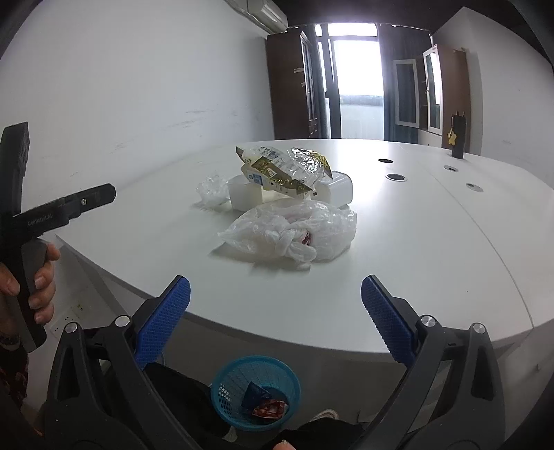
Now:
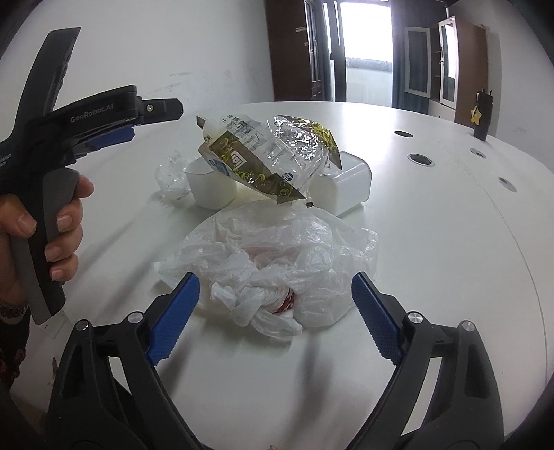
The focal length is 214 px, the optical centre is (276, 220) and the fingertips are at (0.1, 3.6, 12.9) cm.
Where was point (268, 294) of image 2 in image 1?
[297, 232]
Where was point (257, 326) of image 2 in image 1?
[291, 252]
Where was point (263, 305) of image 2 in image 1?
[294, 238]
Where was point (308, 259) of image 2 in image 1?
[316, 215]
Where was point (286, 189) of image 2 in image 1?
[302, 186]
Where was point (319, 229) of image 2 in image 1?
[320, 205]
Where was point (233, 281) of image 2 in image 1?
[277, 227]
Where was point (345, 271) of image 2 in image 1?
[336, 224]
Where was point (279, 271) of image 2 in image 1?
[302, 221]
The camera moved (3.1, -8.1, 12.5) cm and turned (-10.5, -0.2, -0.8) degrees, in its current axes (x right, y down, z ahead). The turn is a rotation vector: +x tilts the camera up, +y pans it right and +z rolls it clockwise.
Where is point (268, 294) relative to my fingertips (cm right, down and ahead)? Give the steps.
Same point in image 1: (297, 232)
Lens distortion: small
With the camera's turn undone = (297, 232) rotated by (10.5, 0.2, 0.8) degrees = (298, 193)
Shift in y = 193 - 294 = -101 px
Pixels from centre = 193 - 220 = -27 px
Depth = (focal length · move down - pixels from centre · move ahead) / shift = (214 · (-8.1) - (-27) · 12.5) / (-101) = (-1733.4 - (-337.5)) / (-101) = -1395.9 / (-101) = 13.8 cm
Right of the camera ≈ -0.6 cm
Down from the camera ≈ 5.0 cm
Offset = (right, down, depth) - fingertips = (-0.6, 5.0, 13.8) - (0.1, 3.6, 12.9) = (-0.7, 1.4, 0.9) cm
Between the fingers? maybe
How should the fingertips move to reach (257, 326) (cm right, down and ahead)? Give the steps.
Same point in image 1: (291, 252)
Lens distortion: too large to triangulate
Depth by eye ≈ 13.6 cm
Right of the camera ≈ -1.3 cm
Down from the camera ≈ 7.5 cm
Offset = (right, down, depth) - fingertips = (-1.3, 7.5, 13.6) - (0.1, 3.6, 12.9) = (-1.4, 3.9, 0.7) cm
Between the fingers? no
